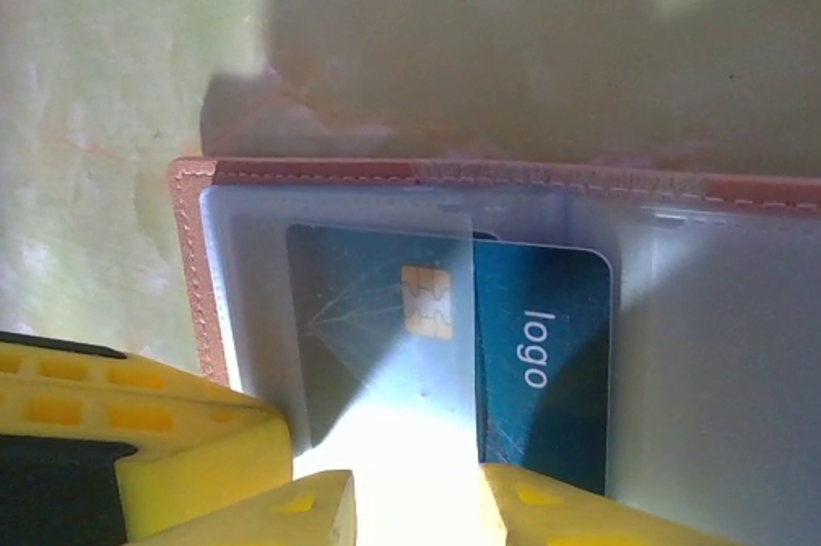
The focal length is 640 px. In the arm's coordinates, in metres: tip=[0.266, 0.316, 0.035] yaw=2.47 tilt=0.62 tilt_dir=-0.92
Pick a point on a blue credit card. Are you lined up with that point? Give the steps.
Blue credit card: pixel (384, 298)
Spot straight below the gripper: (458, 456)
Error right in the image ≈ -0.013 m
Error up in the image ≈ 0.026 m
Image right, in the arm's axes = (cos(yaw), sin(yaw)) = (cos(2.47), sin(2.47)) = (-0.783, 0.622)
Image up, in the arm's axes = (-sin(yaw), cos(yaw)) = (-0.622, -0.783)
Move = error right · image right + error up · image up = -0.013 · (-0.783, 0.622) + 0.026 · (-0.622, -0.783) = (-0.006, -0.028) m
Target = tip + move = (0.266, 0.316) + (-0.006, -0.028) = (0.260, 0.288) m
Length of the move = √((-0.006)² + (-0.028)²) = 0.029 m
Lined up (within 0.02 m)? 0.029 ≥ 0.02, so no
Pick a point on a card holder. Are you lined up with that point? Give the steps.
Card holder: pixel (766, 394)
Spot straight below the gripper: (458, 456)
Error right in the image ≈ 0.041 m
Error up in the image ≈ 0.020 m
Image right, in the arm's axes = (cos(yaw), sin(yaw)) = (cos(2.47), sin(2.47)) = (-0.783, 0.622)
Image up, in the arm's axes = (-sin(yaw), cos(yaw)) = (-0.622, -0.783)
Move = error right · image right + error up · image up = 0.041 · (-0.783, 0.622) + 0.020 · (-0.622, -0.783) = (-0.045, 0.010) m
Target = tip + move = (0.266, 0.316) + (-0.045, 0.010) = (0.221, 0.326) m
Length of the move = √((-0.045)² + 0.010²) = 0.046 m
Lined up (within 0.02 m)? 0.046 ≥ 0.02, so no
